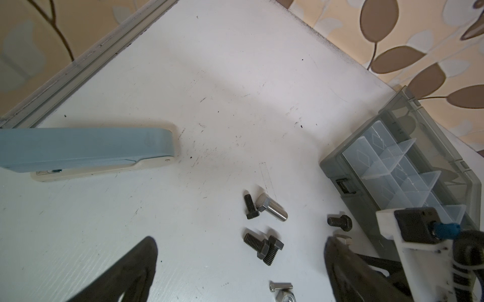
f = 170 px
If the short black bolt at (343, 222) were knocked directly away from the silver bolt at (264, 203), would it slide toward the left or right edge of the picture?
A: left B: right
B

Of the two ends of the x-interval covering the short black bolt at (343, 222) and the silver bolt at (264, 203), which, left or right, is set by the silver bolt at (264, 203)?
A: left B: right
A

